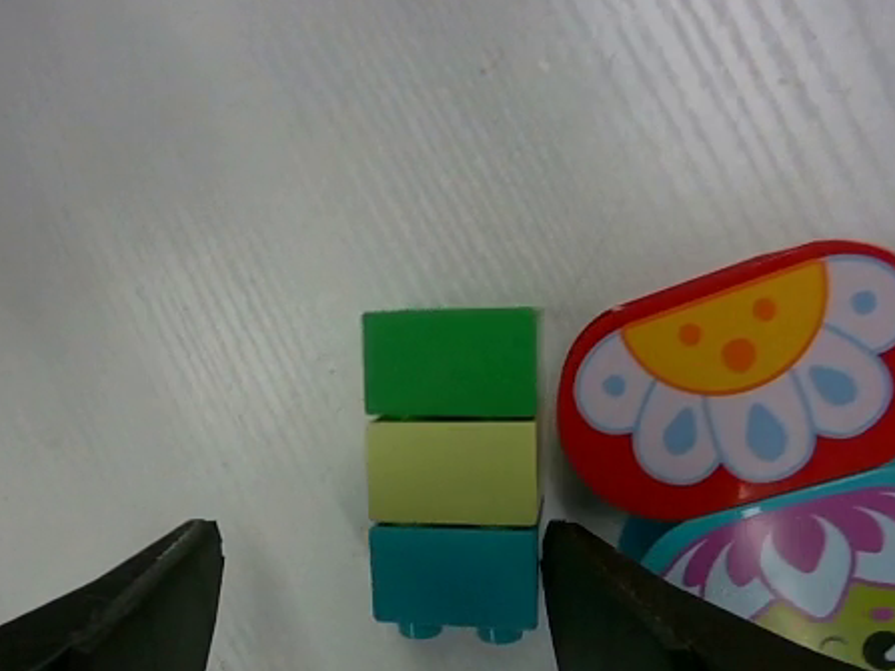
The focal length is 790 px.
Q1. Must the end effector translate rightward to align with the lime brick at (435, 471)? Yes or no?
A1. yes

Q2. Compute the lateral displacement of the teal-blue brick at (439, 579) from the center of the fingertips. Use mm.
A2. My estimate is 12 millimeters right.

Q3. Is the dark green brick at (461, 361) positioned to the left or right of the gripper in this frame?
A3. right

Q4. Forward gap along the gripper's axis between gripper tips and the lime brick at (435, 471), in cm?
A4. Approx. 0.7 centimeters.

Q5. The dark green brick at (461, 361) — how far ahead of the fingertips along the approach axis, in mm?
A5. 19 millimeters ahead.

